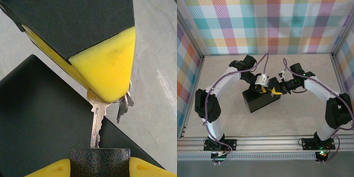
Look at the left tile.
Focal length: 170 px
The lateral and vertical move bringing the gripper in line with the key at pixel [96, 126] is 2 mm to the left and 18 mm up.
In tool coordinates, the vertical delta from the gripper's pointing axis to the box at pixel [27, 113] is 16 mm up.
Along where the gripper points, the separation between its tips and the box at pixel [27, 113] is 34 mm.
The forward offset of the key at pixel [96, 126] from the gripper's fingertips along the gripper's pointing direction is 16 mm.
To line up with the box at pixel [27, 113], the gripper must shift left.
